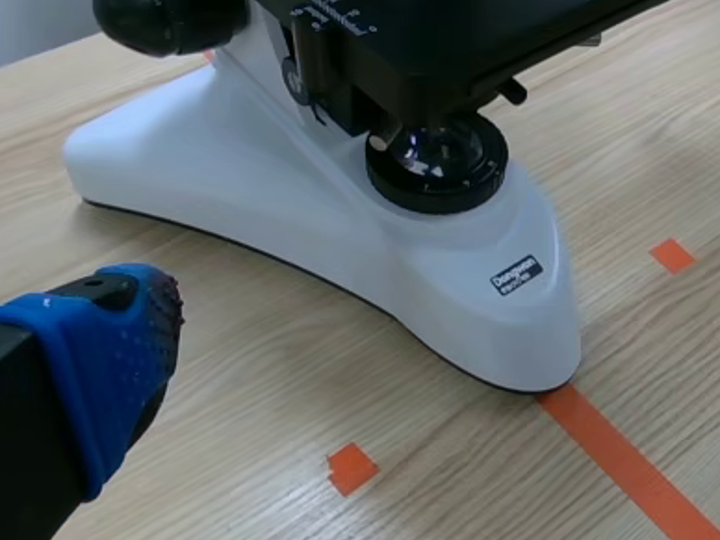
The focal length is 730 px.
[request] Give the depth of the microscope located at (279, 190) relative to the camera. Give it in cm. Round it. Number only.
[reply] 35
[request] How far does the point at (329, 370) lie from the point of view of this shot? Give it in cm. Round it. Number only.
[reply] 35
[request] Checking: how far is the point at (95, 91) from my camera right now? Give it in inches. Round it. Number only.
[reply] 20
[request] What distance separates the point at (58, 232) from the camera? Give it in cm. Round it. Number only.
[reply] 42
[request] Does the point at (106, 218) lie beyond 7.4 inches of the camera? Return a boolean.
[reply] True
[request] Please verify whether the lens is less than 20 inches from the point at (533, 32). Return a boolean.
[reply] True
